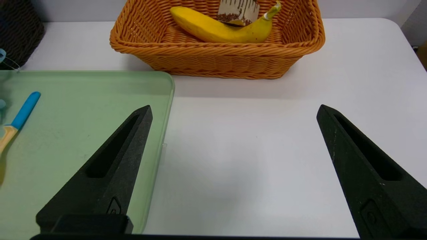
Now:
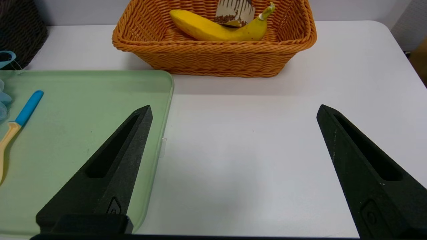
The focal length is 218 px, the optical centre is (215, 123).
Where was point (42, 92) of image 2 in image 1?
[39, 94]
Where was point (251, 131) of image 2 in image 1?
[254, 137]
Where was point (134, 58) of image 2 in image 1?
[133, 59]
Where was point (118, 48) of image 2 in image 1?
[116, 50]
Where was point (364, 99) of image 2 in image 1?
[372, 104]
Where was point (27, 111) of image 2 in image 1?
[23, 114]
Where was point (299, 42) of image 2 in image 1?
[306, 45]
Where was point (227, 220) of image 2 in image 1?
[229, 232]
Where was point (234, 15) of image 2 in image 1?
[237, 14]
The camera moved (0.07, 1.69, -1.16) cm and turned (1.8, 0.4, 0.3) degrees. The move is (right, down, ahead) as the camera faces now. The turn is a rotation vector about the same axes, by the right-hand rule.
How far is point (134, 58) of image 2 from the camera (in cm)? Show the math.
Match in image 1: (133, 59)
Lens distortion: small
Corrected for the turn = (133, 59) rotated by (-1.8, -0.4, -0.3) degrees = (132, 67)
Disparity in y = 67 - 58 = 9 px, too small to triangulate
Depth ≈ 42.2 cm
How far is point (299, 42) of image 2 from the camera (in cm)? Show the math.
Match in image 1: (306, 45)
Lens distortion: small
Corrected for the turn = (306, 45) rotated by (-1.8, -0.4, -0.3) degrees = (303, 52)
Disparity in y = 52 - 42 = 10 px
Pixels from centre = 52 - 123 = -71 px
Depth = (focal length * move down - pixels from centre * move ahead) / disparity = (218 * 1.69 - (-71) * (-1.16)) / 10 = (368.42 - 82.36) / 10 = 286.06 / 10 = 28.6 cm
